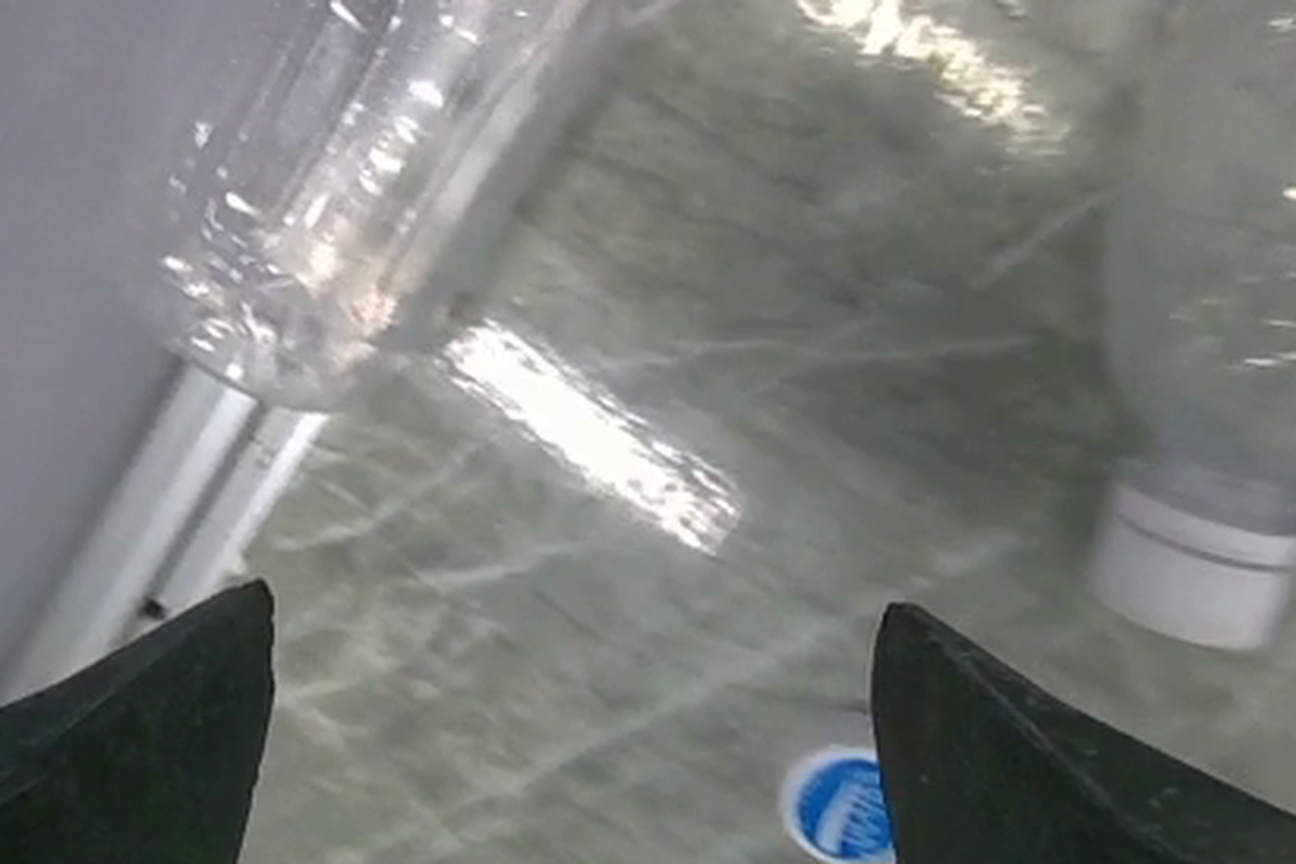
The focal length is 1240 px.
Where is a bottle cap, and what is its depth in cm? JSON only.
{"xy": [1190, 578], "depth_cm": 20.4}
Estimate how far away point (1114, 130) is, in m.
0.226
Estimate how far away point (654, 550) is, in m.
0.265
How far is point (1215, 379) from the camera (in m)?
0.199
